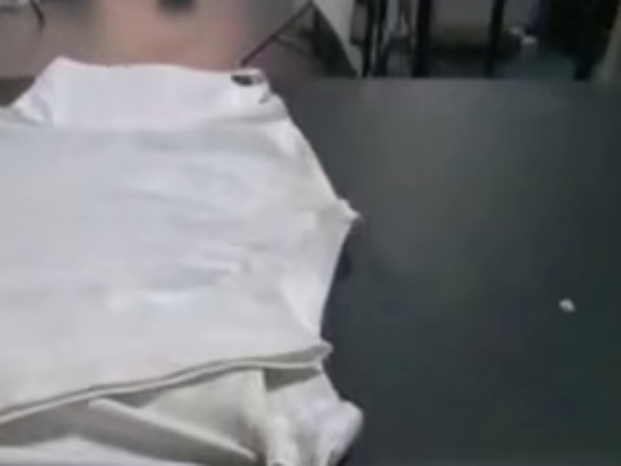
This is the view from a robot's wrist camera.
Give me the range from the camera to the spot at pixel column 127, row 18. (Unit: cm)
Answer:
417.6
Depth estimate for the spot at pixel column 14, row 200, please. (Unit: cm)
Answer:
39.5
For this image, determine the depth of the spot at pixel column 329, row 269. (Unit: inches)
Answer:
13.3
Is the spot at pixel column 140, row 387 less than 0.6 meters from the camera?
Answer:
yep
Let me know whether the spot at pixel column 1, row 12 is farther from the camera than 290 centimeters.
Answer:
yep
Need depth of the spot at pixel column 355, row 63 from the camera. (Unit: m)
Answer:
3.124
